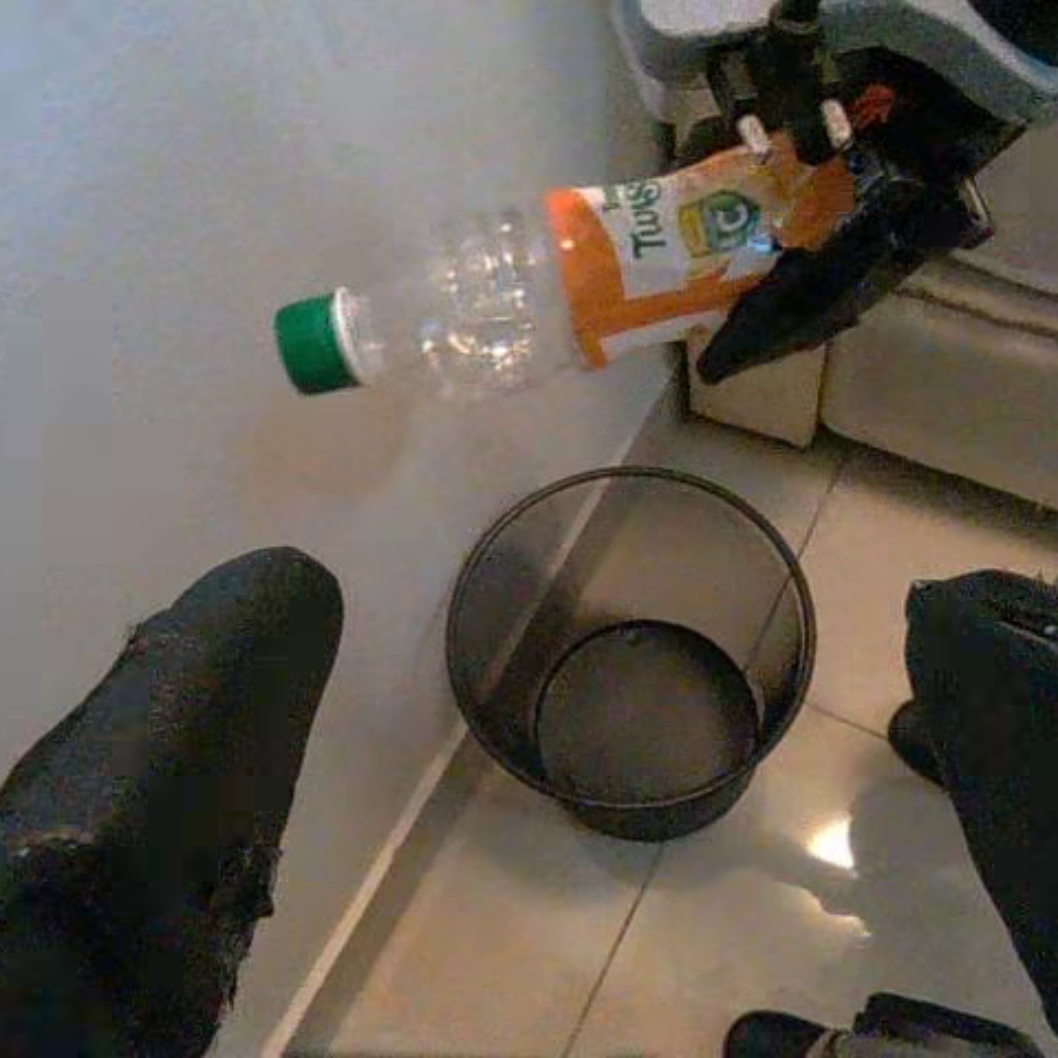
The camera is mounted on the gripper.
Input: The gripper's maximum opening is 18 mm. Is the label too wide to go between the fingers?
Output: yes
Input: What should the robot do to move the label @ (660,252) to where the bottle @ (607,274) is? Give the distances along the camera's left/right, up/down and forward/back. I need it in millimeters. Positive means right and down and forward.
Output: -14, 5, 5
